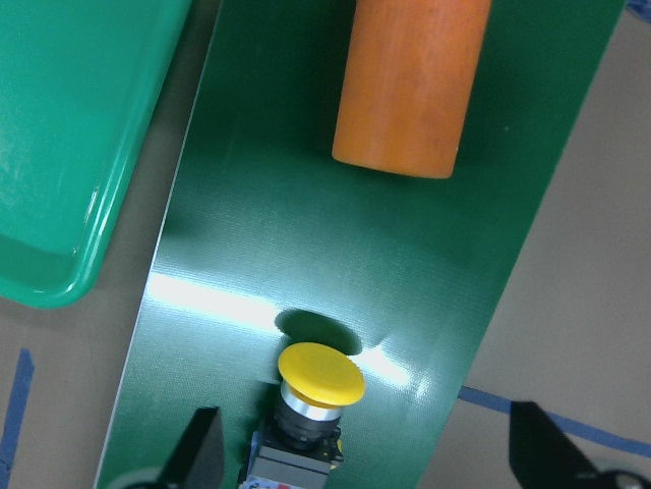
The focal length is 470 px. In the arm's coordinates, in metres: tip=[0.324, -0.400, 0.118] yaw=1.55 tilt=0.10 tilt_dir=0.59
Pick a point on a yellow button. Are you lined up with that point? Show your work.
Yellow button: pixel (317, 371)
Where the gripper would land: (348, 356)
Gap right in the picture ≈ -0.014 m
Gap up in the picture ≈ -0.002 m
Picture right, in the arm's axes = (cos(yaw), sin(yaw)) = (cos(1.55), sin(1.55)) = (0.021, 1.000)
Picture up, in the arm's axes = (-sin(yaw), cos(yaw)) = (-1.000, 0.021)
Move = gap right × picture right + gap up × picture up = -0.014 × (0.021, 1.000) + (-0.002) × (-1.000, 0.021) = (0.002, -0.014) m
New position = tip + move = (0.324, -0.400) + (0.002, -0.014) = (0.326, -0.414) m
Length of the move = √(0.002² + (-0.014)²) = 0.014 m
Lined up (within 0.02 m)? 0.014 < 0.02, so yes
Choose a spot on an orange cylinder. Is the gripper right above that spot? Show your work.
Orange cylinder: pixel (414, 50)
Where the gripper would land: (348, 356)
Gap right in the picture ≈ 0.019 m
Gap up in the picture ≈ 0.118 m
Picture right, in the arm's axes = (cos(yaw), sin(yaw)) = (cos(1.55), sin(1.55)) = (0.021, 1.000)
Picture up, in the arm's axes = (-sin(yaw), cos(yaw)) = (-1.000, 0.021)
Move = gap right × picture right + gap up × picture up = 0.019 × (0.021, 1.000) + 0.118 × (-1.000, 0.021) = (-0.118, 0.021) m
New position = tip + move = (0.324, -0.400) + (-0.118, 0.021) = (0.206, -0.379) m
Length of the move = √((-0.118)² + 0.021²) = 0.120 m
Lined up (within 0.02 m)? 0.120 ≥ 0.02, so no
